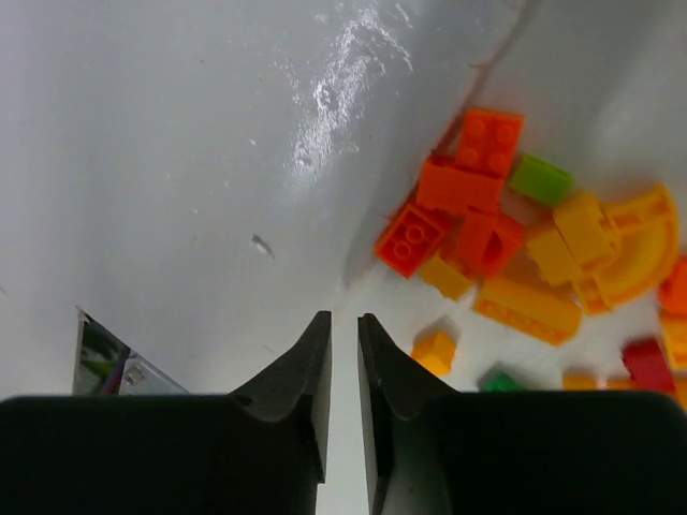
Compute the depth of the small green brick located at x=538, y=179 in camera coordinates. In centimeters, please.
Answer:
12.5 centimeters from the camera.
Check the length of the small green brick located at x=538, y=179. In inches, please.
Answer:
0.6 inches, roughly.
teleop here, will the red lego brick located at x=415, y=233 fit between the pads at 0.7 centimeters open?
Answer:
Nope
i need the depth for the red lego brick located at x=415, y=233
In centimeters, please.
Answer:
The depth is 14.6 centimeters.
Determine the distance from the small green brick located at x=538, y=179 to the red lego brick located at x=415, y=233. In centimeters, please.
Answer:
roughly 4.2 centimeters
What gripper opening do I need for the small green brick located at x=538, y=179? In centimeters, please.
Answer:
1.1 centimeters wide.
